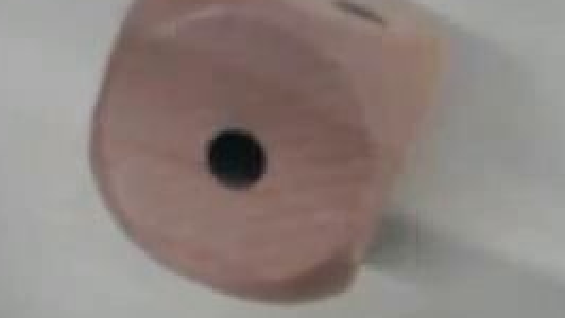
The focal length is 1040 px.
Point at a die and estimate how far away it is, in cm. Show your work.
Pixel: (270, 85)
Opposite edges: (111, 57), (396, 180)
Size in pixels = sqrt((396 - 111)**2 + (180 - 57)**2) = 310 px
Physical size ~ 2.8 cm
Depth = focal length * physical size / size in pixels = 1040 * 2.8 / 310 = 9.4 cm
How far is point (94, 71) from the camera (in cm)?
12.8
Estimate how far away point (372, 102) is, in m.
0.09
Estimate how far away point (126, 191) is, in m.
0.10
